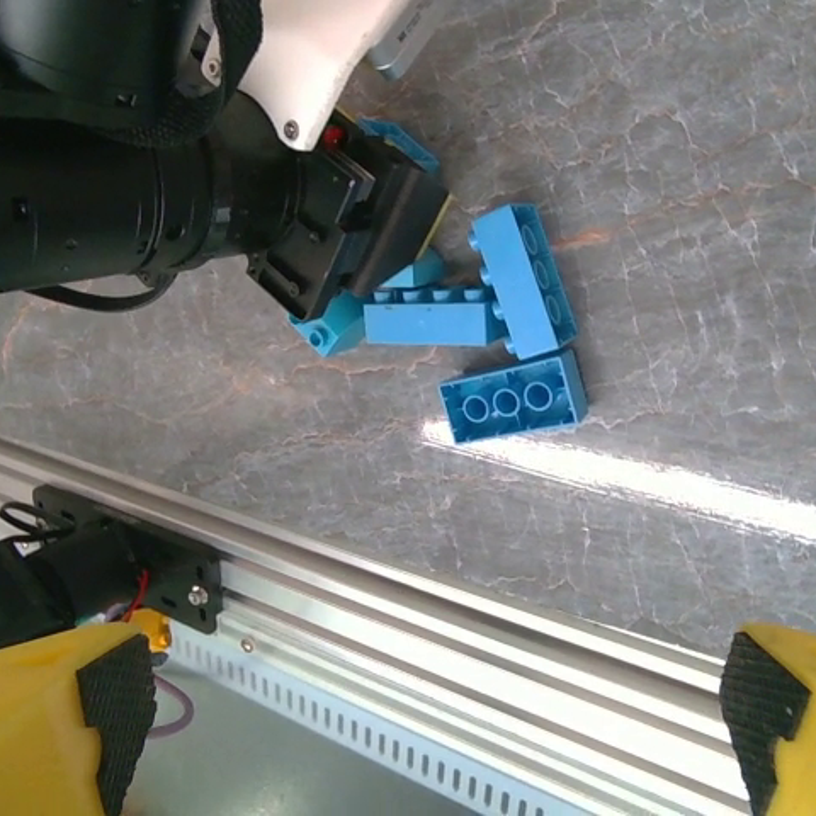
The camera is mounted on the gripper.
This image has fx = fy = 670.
depth to the light blue brick @ 429,315:
30 cm.
real length of the light blue lego @ 507,237:
6 cm.
distance the light blue lego @ 507,237 to the light blue brick @ 429,315:
5 cm.
